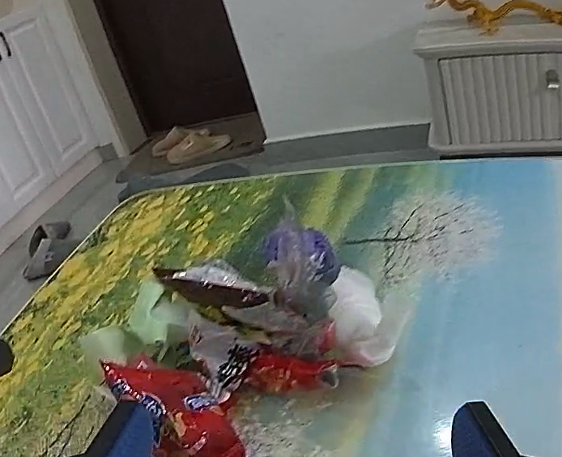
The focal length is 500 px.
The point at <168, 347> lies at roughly 0.31 m from the camera.
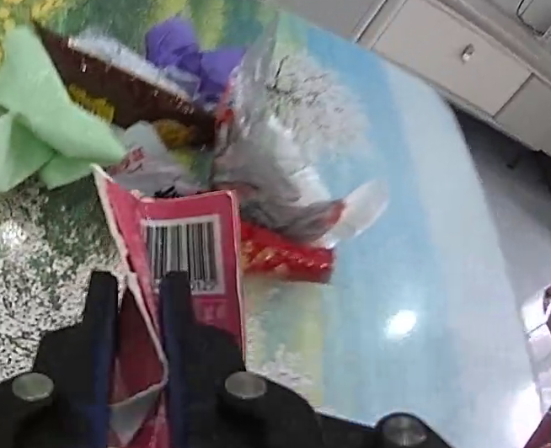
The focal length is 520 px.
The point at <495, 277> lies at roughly 0.37 m from the camera.
